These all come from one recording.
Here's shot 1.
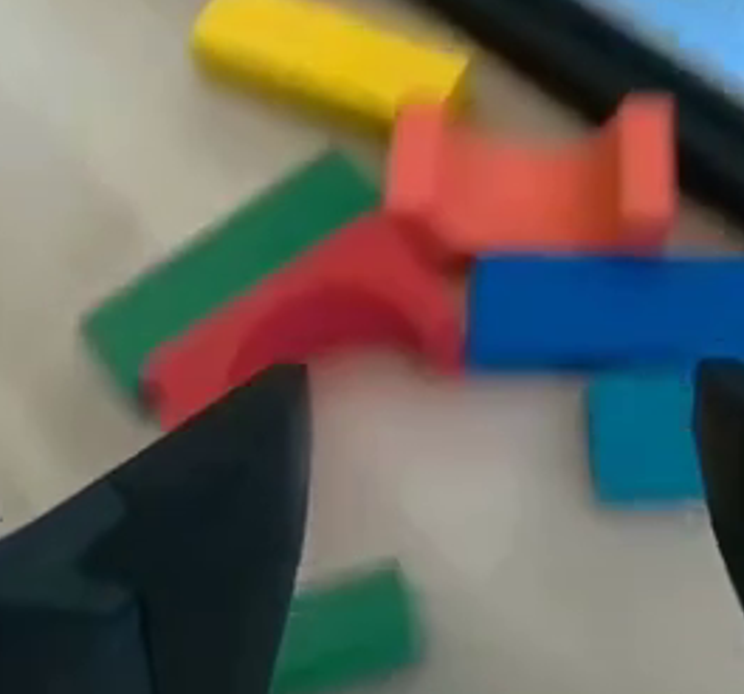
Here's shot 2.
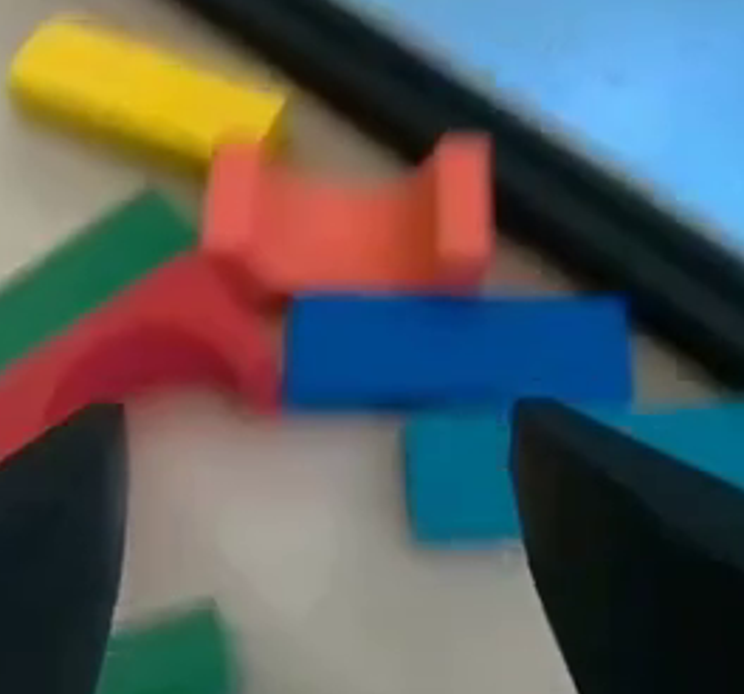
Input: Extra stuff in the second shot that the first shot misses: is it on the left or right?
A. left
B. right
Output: B. right
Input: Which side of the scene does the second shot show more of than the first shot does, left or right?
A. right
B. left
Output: A. right
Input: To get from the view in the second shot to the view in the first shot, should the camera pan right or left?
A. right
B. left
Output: B. left
